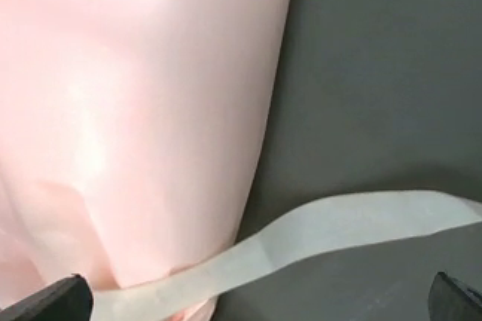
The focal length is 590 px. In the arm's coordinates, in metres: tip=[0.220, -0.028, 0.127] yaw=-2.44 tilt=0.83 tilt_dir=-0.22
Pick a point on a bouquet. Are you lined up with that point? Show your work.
Bouquet: pixel (51, 31)
Going straight down, the gripper lands at: (410, 204)
Error right in the picture: about -0.116 m
Error up in the picture: about 0.066 m
Picture right, in the arm's axes = (cos(yaw), sin(yaw)) = (cos(-2.44), sin(-2.44)) = (-0.764, -0.645)
Picture up, in the arm's axes = (-sin(yaw), cos(yaw)) = (0.645, -0.764)
Move = error right * picture right + error up * picture up = -0.116 * (-0.764, -0.645) + 0.066 * (0.645, -0.764) = (0.131, 0.024) m
New position = tip + move = (0.220, -0.028) + (0.131, 0.024) = (0.351, -0.004) m
Length of the move = sqrt(0.131^2 + 0.024^2) = 0.133 m
Lined up (within 0.02 m)? 0.133 >= 0.02, so no
